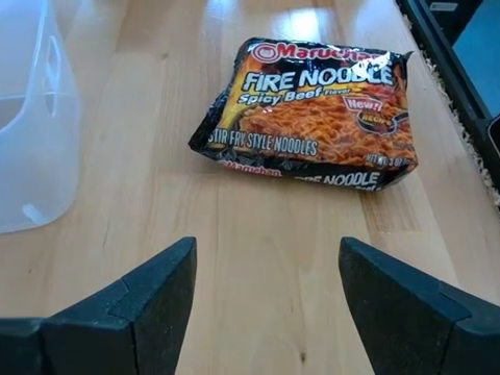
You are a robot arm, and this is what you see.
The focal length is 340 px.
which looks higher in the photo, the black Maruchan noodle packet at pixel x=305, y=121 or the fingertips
In the photo, the black Maruchan noodle packet at pixel x=305, y=121 appears higher than the fingertips.
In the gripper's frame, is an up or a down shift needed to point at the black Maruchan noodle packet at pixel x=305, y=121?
Go up.
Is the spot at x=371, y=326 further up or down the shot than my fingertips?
The spot at x=371, y=326 is further down in the shot.
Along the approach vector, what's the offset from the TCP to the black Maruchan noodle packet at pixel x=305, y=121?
Roughly 11.9 centimeters ahead of the tips.
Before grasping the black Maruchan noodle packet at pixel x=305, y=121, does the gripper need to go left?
nope
